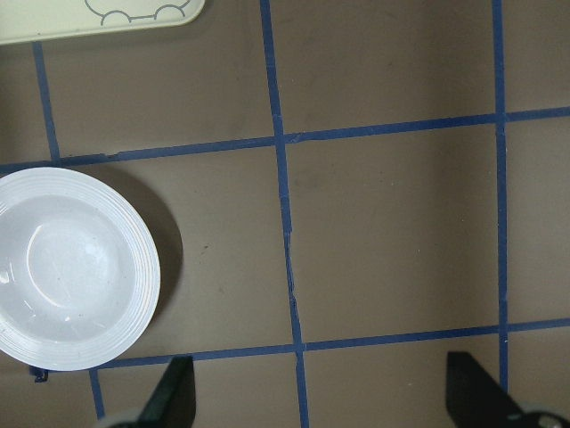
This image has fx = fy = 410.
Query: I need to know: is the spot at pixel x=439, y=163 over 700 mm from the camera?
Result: nope
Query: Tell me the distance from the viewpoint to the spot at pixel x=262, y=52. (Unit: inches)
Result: 17.0 in
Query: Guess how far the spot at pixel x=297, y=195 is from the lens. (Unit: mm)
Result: 457 mm
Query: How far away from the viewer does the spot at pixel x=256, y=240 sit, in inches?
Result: 18.3 in
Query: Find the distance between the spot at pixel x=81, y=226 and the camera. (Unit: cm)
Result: 45.3 cm
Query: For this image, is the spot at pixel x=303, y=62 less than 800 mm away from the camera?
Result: yep
